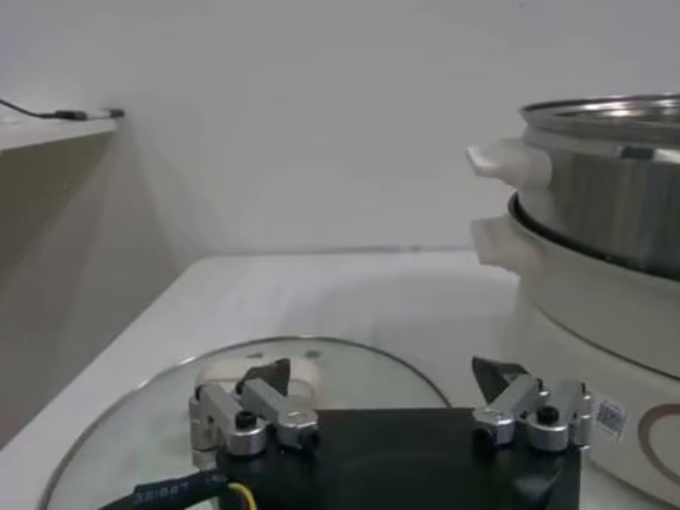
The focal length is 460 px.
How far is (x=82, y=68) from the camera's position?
66.6 cm

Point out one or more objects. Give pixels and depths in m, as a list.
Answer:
- steamer [659,208]: 0.214 m

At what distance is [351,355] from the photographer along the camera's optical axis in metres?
0.440

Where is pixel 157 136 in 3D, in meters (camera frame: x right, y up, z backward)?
(-0.271, 0.175, -0.689)

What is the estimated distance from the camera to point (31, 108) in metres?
0.696

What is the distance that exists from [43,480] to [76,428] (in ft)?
0.171

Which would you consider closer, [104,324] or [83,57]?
[83,57]

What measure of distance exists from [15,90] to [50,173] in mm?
124

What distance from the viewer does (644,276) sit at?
222 mm

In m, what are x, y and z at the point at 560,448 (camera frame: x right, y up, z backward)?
(0.073, -0.064, -0.147)

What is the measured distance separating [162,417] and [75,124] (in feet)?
1.341

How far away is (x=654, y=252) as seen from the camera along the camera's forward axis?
220mm

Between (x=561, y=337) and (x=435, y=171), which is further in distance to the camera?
(x=435, y=171)

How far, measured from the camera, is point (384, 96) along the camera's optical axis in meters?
0.631

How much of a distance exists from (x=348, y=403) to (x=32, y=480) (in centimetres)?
23.4

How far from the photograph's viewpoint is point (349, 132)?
0.654 metres

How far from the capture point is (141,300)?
79.4cm

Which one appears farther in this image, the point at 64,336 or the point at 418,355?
the point at 64,336
